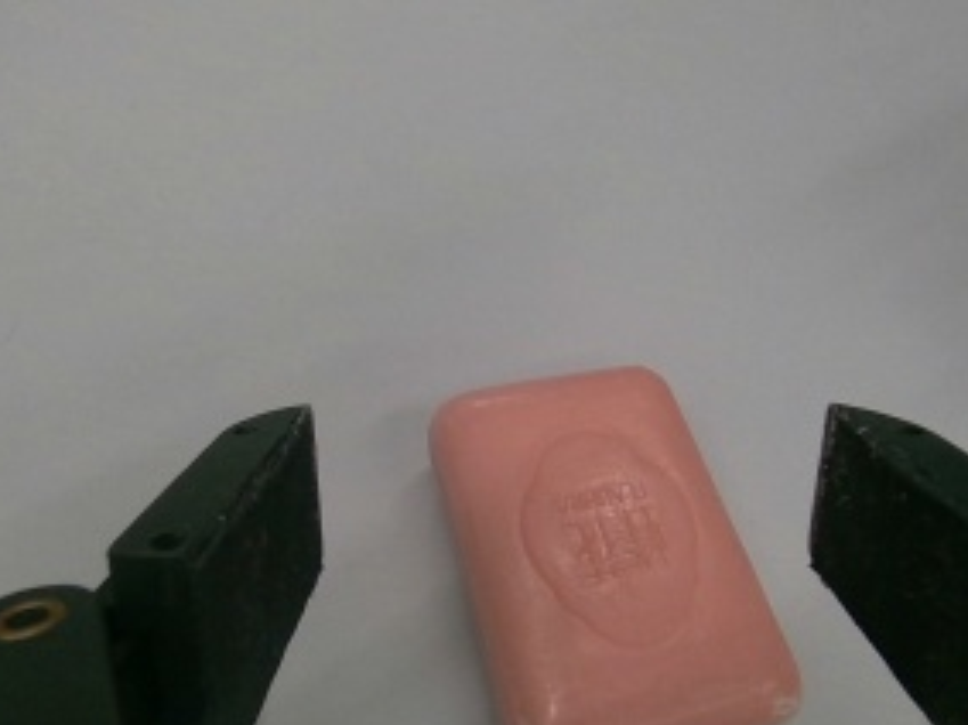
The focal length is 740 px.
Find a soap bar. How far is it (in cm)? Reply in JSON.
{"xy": [637, 658], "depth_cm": 12.6}
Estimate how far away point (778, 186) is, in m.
0.237
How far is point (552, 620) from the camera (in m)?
0.128
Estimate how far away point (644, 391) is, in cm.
15.6
